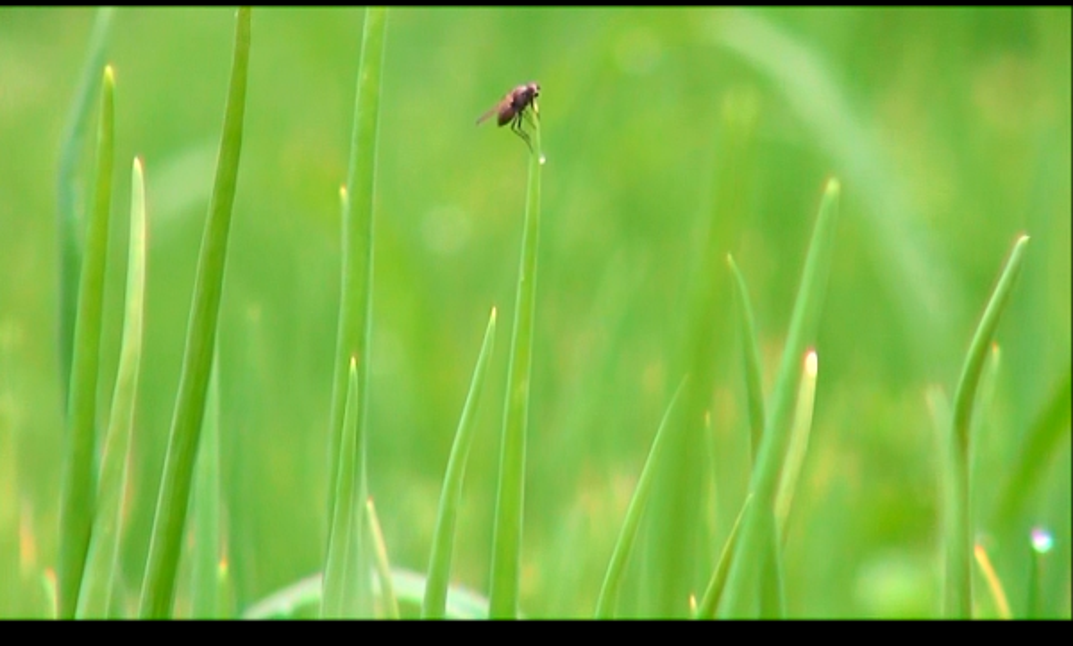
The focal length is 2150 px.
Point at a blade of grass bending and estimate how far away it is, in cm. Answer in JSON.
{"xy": [199, 346], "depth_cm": 22.8}
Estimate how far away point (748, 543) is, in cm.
23.7
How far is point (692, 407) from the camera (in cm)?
26.7
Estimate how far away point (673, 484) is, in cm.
26.7
